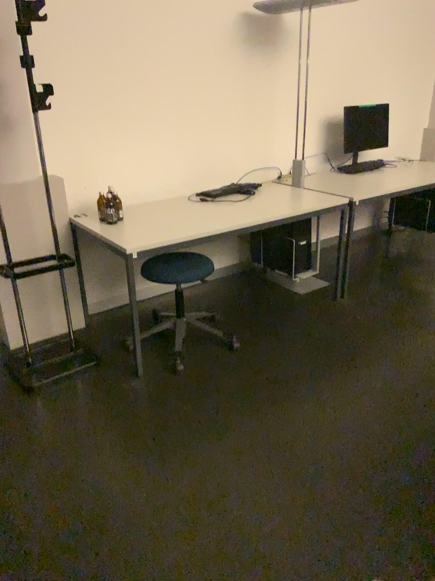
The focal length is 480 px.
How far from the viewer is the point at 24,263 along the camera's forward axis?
278 centimetres

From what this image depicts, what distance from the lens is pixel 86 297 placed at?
3.22 meters

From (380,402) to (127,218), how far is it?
1.68 meters

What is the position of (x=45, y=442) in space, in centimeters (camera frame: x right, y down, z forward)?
(-75, 69, 212)

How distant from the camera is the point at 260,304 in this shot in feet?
11.0

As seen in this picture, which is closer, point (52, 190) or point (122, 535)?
point (122, 535)

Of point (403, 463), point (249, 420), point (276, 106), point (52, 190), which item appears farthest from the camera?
point (276, 106)

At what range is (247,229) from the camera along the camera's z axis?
8.91 ft

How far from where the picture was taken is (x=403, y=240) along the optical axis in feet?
14.7

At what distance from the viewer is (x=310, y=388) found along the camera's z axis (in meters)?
2.45

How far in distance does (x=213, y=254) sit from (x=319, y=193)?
0.97m

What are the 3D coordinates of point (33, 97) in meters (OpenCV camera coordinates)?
(-0.95, -0.97, 2.50)

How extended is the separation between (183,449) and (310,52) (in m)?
3.20

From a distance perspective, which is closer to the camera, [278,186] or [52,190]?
[52,190]

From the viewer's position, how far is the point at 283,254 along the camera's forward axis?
11.9 feet

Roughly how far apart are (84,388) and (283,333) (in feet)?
4.02

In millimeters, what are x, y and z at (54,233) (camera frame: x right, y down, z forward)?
(-962, -298, 2861)

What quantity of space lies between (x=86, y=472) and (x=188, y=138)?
2.30m

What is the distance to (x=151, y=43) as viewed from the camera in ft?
9.84

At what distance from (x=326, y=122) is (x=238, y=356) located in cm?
241

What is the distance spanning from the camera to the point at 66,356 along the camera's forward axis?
9.05ft

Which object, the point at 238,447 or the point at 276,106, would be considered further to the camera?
the point at 276,106

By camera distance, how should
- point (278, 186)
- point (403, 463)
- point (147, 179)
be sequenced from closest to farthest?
point (403, 463)
point (147, 179)
point (278, 186)
